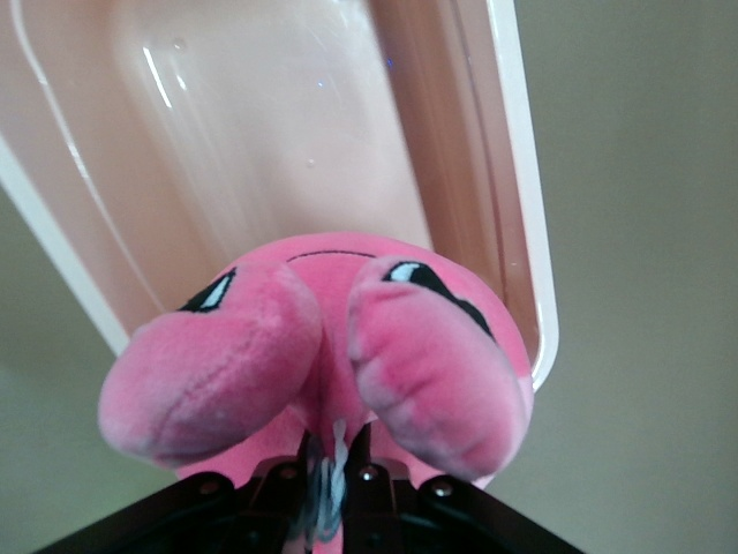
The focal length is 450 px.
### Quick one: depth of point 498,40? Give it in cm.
19.8 cm

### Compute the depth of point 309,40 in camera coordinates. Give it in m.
0.307 m

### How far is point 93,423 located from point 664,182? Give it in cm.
56.6 cm

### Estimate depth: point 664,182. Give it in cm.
37.7 cm

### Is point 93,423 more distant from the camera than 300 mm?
Yes

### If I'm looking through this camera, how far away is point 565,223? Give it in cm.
38.4 cm

